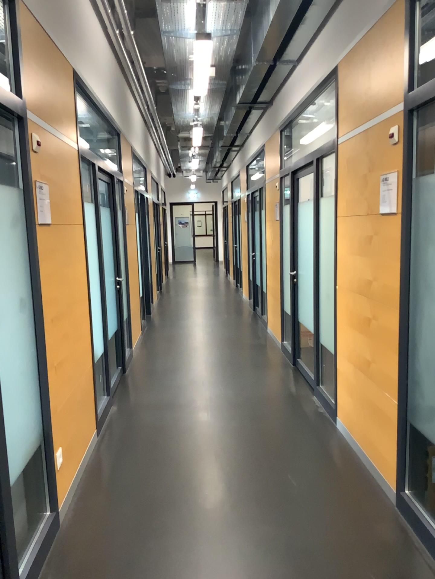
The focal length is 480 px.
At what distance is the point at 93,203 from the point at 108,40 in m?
1.87

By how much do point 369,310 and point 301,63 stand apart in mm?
2497

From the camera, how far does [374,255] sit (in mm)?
2846

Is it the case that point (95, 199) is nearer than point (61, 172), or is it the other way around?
point (61, 172)

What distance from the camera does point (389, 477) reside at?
2.68 metres

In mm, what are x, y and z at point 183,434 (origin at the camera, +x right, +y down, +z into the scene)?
(-244, 1121, 3562)

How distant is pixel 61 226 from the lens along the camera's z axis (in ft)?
8.83

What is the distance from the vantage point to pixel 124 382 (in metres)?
4.80

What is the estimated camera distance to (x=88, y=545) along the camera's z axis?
2.36m

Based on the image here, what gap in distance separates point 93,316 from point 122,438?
92 centimetres

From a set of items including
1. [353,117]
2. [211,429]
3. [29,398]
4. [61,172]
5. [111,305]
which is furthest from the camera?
[111,305]

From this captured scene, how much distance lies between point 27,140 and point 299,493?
236cm

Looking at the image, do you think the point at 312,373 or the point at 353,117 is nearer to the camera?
the point at 353,117

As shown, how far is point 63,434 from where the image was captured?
2.69 meters

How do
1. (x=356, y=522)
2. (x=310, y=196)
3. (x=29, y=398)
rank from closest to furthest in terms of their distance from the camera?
(x=29, y=398) → (x=356, y=522) → (x=310, y=196)

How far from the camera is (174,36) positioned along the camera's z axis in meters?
4.27

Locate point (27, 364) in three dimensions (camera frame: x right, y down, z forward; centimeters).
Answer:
(-86, 37, 218)

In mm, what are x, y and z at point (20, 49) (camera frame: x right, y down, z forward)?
(-917, -1093, 2250)

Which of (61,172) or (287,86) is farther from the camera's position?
(287,86)

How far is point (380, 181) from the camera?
2.65 m

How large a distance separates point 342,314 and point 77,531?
209cm

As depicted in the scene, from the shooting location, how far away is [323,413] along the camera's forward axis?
12.6 feet

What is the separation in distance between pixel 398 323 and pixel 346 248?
81cm
